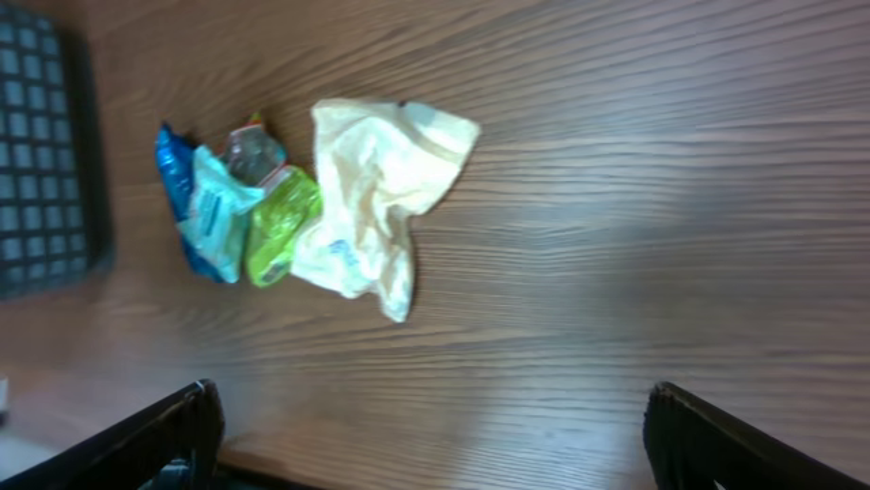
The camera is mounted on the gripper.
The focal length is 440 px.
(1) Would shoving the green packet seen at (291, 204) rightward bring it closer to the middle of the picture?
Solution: yes
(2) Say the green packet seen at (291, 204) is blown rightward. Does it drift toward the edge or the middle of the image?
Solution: the middle
